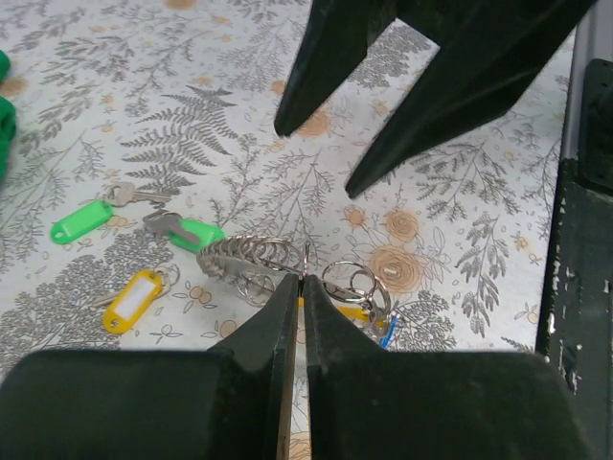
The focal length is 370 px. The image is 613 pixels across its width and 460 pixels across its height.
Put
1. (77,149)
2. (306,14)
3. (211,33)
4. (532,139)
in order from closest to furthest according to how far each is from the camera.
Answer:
(77,149)
(532,139)
(211,33)
(306,14)

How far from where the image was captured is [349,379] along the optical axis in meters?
0.034

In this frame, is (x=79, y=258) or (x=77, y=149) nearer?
(x=79, y=258)

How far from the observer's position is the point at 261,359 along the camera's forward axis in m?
0.070

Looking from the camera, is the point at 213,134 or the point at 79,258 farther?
the point at 213,134

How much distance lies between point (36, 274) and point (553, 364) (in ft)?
1.195

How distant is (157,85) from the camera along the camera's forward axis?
0.377m

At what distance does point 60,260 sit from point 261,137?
7.53 inches

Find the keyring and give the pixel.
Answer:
(251, 259)

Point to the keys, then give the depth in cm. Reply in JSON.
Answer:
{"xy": [134, 298], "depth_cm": 25.4}

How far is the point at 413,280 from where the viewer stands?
27.5 centimetres

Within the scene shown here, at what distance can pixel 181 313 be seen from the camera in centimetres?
25.5

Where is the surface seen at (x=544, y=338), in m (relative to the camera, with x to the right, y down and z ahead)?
(0.164, 0.072, 0.256)

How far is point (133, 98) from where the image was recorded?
0.366 meters

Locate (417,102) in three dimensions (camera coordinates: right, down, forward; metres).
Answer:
(0.034, -0.042, 0.117)

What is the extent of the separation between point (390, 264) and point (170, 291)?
0.162 m

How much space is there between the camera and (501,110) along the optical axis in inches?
5.91

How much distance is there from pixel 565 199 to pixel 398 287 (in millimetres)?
177

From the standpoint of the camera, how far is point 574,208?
0.314m
